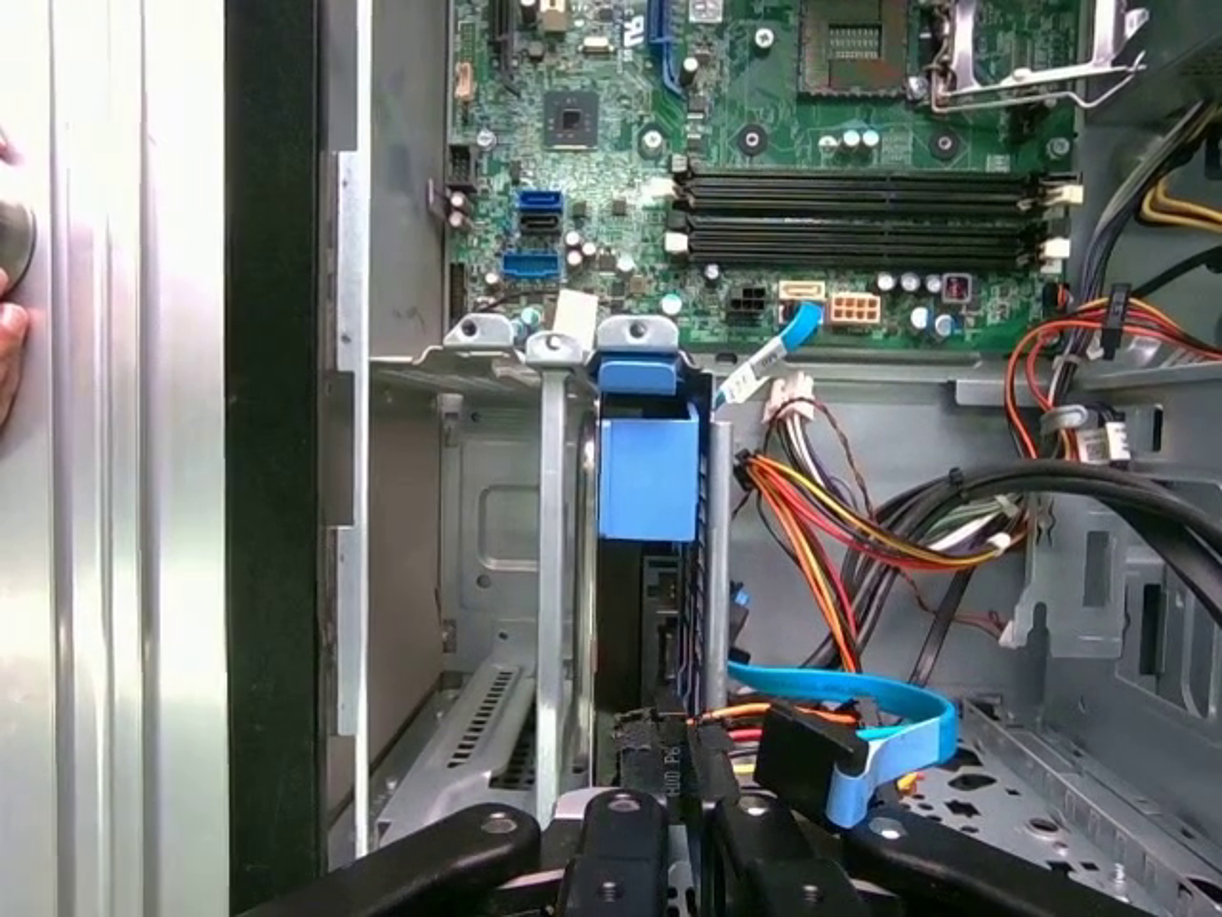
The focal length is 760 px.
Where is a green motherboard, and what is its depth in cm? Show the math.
Position in the image: (587, 100)
Endpoints: (449, 176), (1041, 176)
Size in pixels = 1041 - 449 = 592 px
True size ≈ 22.8 cm
Depth = focal length × true size / size in pixels = 760 × 22.8 / 592 = 29.3 cm
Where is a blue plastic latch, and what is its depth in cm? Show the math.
Position in the image: (652, 457)
Endpoints: (648, 421), (648, 539)
Size in pixels = 539 - 421 = 118 px
True size ≈ 2.6 cm
Depth = focal length × true size / size in pixels = 760 × 2.6 / 118 = 16.7 cm
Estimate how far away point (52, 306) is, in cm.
32.8
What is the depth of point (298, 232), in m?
0.15
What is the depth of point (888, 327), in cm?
29.9
